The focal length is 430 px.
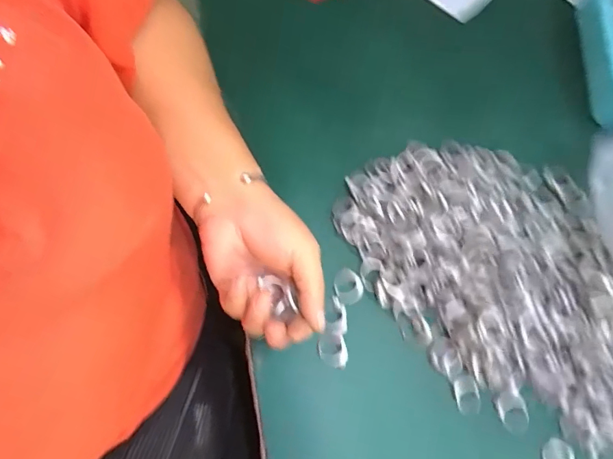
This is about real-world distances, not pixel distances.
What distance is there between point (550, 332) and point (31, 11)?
38.2cm

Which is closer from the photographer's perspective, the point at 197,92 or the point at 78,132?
the point at 78,132

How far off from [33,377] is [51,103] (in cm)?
13.4

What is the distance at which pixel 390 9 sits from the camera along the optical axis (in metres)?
0.47

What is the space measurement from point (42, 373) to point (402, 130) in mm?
446

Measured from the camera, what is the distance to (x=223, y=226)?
11.48 inches

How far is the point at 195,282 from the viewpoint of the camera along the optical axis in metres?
0.40

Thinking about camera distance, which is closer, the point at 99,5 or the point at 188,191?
the point at 99,5

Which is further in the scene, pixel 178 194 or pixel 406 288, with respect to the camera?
pixel 406 288

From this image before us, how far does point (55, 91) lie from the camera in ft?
0.69

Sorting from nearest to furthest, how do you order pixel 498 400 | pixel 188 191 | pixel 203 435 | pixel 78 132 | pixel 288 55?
1. pixel 78 132
2. pixel 188 191
3. pixel 498 400
4. pixel 203 435
5. pixel 288 55

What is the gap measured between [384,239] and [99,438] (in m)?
0.25

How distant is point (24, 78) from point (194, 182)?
0.12 metres

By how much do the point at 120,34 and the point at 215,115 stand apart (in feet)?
0.27

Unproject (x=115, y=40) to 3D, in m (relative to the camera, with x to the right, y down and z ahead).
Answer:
(-0.116, -0.114, 0.263)

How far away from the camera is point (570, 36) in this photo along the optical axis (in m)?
0.47

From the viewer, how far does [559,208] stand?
38.5 cm

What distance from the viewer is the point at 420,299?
0.35 meters

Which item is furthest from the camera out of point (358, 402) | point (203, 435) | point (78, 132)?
point (358, 402)

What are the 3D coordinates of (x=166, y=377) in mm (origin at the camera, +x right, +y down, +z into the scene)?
(-114, 121, 349)

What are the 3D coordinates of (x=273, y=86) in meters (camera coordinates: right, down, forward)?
(-0.042, -0.183, 0.557)

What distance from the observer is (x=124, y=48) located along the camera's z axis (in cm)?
27.5

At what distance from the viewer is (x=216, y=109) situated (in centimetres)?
32.5
